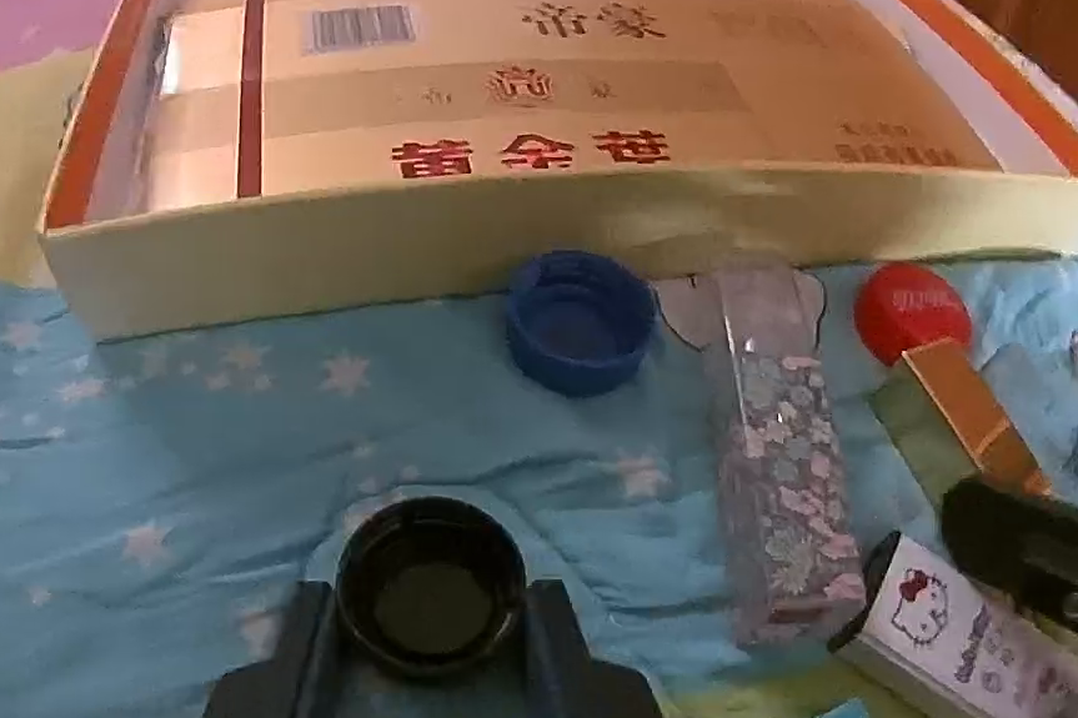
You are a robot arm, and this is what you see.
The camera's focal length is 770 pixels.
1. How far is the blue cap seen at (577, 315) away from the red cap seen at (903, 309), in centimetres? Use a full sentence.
The estimated distance from the red cap seen at (903, 309) to the blue cap seen at (577, 315) is 7.9 centimetres.
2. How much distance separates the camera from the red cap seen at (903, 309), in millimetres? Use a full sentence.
In this image, the depth of the red cap seen at (903, 309) is roughly 152 millimetres.
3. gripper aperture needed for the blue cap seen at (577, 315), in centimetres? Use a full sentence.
The real-world width of the blue cap seen at (577, 315) is close to 3.0 centimetres.
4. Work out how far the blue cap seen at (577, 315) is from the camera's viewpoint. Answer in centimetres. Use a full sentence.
In camera coordinates, the blue cap seen at (577, 315) has a depth of 15.5 centimetres.
